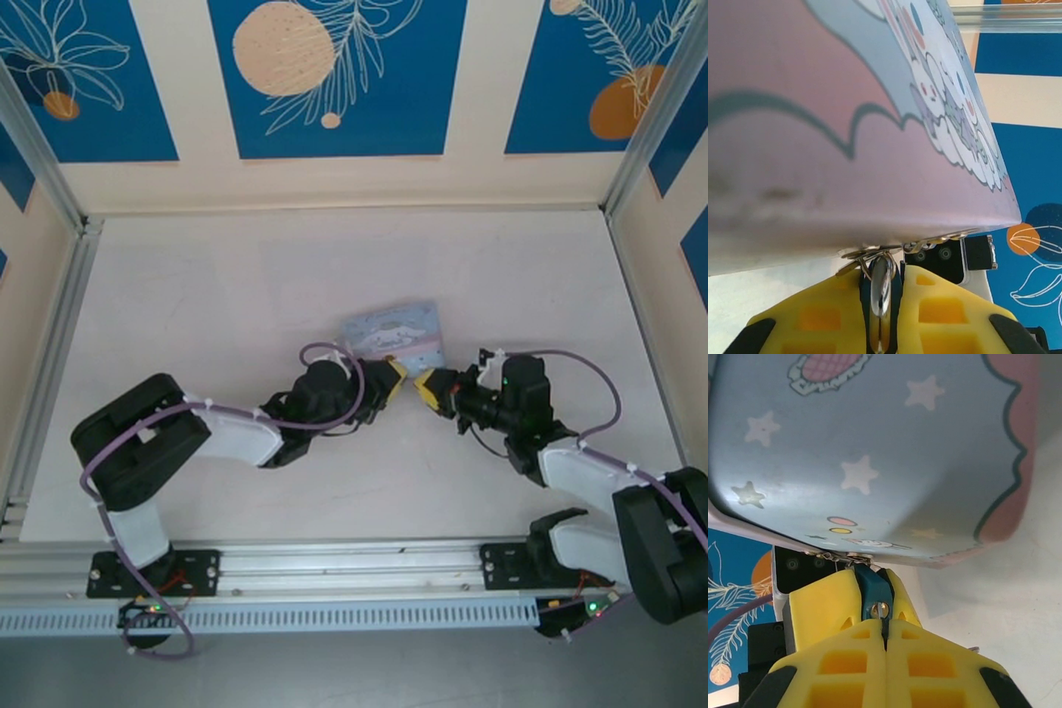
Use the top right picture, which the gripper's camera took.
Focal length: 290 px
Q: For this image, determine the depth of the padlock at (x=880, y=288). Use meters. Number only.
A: 0.071
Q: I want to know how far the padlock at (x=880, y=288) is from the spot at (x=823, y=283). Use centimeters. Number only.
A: 1.9
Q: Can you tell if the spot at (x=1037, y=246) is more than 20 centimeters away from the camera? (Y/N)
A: Y
